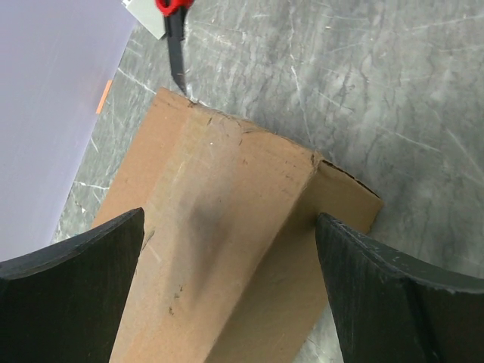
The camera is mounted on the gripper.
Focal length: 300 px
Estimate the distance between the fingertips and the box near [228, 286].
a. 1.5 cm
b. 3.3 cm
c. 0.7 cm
b
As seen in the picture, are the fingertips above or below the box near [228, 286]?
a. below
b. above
b
